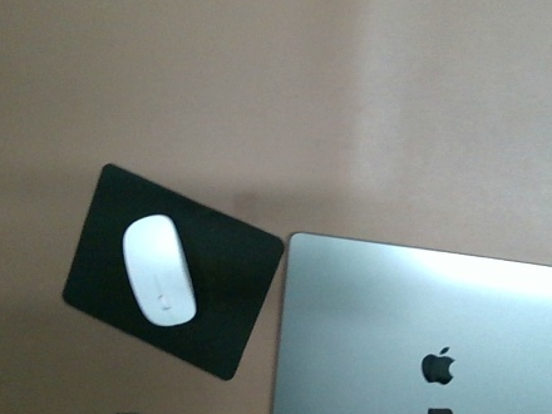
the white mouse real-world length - 11.1cm
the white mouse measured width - 6.2cm
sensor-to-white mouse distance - 47.4cm
